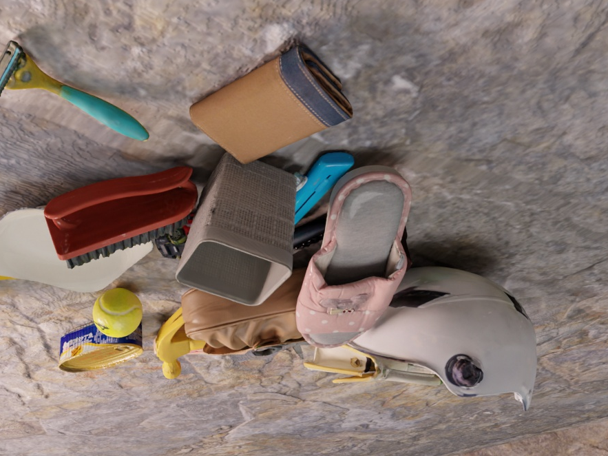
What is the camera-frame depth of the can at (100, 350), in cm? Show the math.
Edges: (59, 348), (142, 344)
Actual size across the line of sight ≈ 12.7 cm
Size in pixels = √((142 − 59)² + (348 − 344)²) = 83 px
Focal length ≈ 630 px
Distance = focal length × actual size / size in pixels = 630 × 12.7 / 83 = 96.4 cm
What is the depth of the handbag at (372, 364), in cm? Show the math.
Edges: (304, 366), (430, 370)
Actual size across the line of sight ≈ 18.3 cm
Size in pixels = √((430 − 304)² + (370 − 366)²) = 126 px
Distance = focal length × actual size / size in pixels = 630 × 18.3 / 126 = 91.5 cm
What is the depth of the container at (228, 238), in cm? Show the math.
Edges: (268, 164), (225, 298)
Actual size across the line of sight ≈ 13.6 cm
Size in pixels = √((268 − 225)² + (298 − 164)²) = 141 px
Distance = focal length × actual size / size in pixels = 630 × 13.6 / 141 = 60.8 cm
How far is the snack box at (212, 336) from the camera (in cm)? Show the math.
Edges: (155, 342), (251, 347)
Actual size across the line of sight ≈ 15.6 cm
Size in pixels = √((251 − 155)² + (347 − 342)²) = 96 px
Distance = focal length × actual size / size in pixels = 630 × 15.6 / 96 = 102.4 cm
